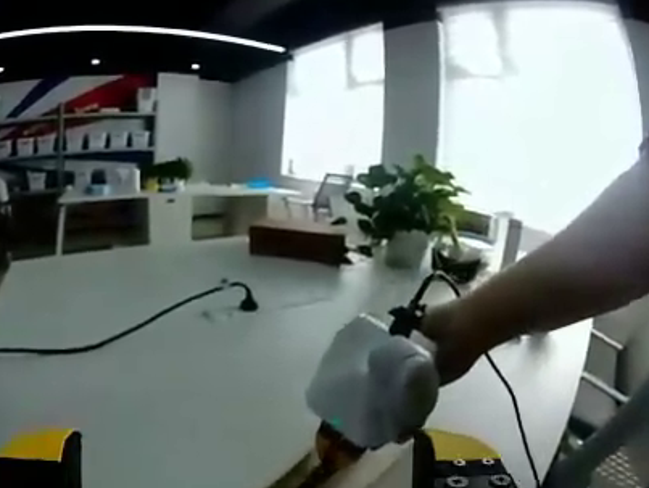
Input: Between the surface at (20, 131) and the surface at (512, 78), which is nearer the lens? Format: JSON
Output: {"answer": "surface at (512, 78)"}
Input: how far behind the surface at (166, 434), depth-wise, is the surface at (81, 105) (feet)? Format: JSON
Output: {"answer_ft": 12.7}
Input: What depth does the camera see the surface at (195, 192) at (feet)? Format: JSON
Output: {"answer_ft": 9.8}
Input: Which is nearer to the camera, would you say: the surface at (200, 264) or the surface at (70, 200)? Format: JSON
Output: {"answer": "surface at (200, 264)"}
